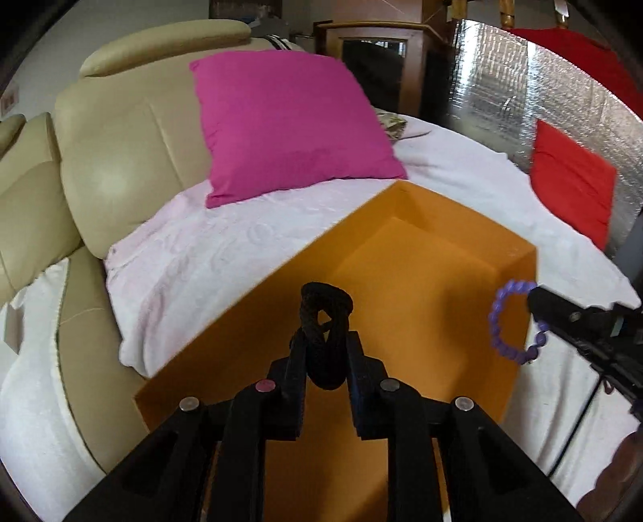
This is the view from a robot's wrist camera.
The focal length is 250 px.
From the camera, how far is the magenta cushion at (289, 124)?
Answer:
About 347 millimetres from the camera.
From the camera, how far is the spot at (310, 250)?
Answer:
About 213 millimetres from the camera.
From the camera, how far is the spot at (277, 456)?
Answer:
About 143 millimetres from the camera.
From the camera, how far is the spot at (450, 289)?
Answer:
About 242 millimetres from the camera.
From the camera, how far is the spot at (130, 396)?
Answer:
About 192 millimetres from the camera.
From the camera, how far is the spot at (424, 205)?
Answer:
About 286 millimetres from the camera.
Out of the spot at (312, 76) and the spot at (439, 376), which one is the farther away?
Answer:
The spot at (312, 76), by depth.
